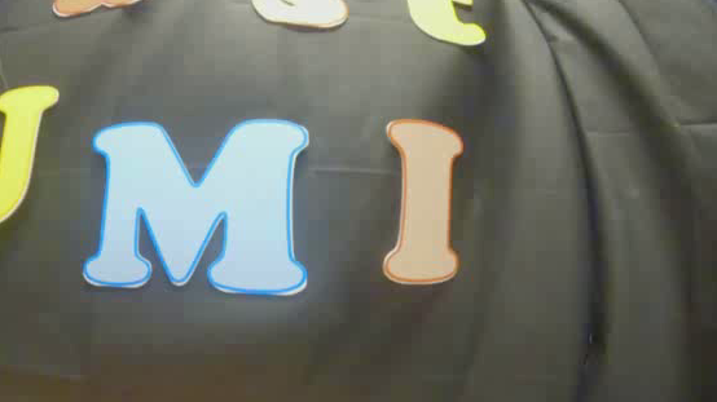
Identify the one closer to the camera: point (357, 80) or point (176, 203).

Point (176, 203).

What's the camera's distance to point (495, 400)? Report lengths in cm.

About 68.6 cm.

Tell me how far into the scene point (423, 334) sits, measured from the camera. Report lengths in cm.

About 67.7 cm.

Checking: how far is point (396, 197) from my camera right now? Report lengths in cm.

About 72.0 cm.

How far is it from point (284, 248) over to point (176, 203)? Report lengths in cm.

About 18.7 cm.

